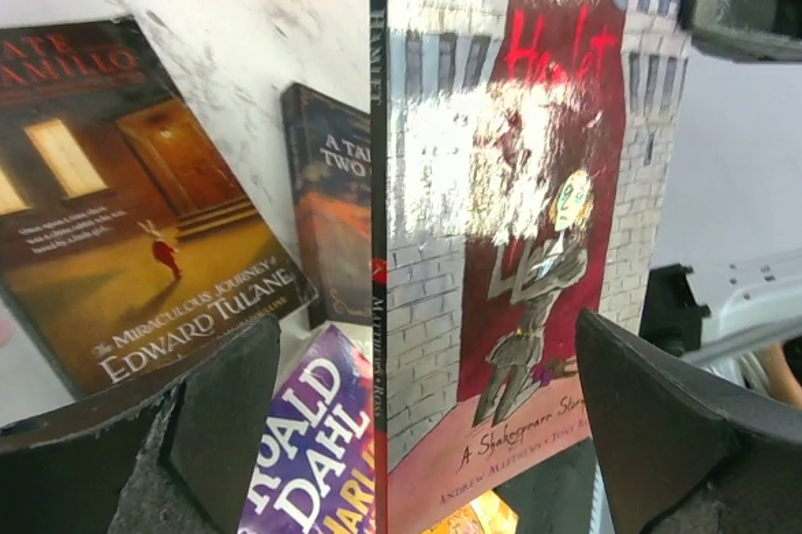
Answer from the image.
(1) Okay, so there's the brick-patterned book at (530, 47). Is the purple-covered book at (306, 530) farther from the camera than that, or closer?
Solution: Farther.
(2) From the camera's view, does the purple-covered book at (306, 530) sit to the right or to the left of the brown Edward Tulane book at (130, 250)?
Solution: Right.
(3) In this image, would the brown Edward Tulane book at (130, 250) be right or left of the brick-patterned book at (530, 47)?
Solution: Left.
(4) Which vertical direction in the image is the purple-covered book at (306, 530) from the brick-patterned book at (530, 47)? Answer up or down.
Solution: Down.
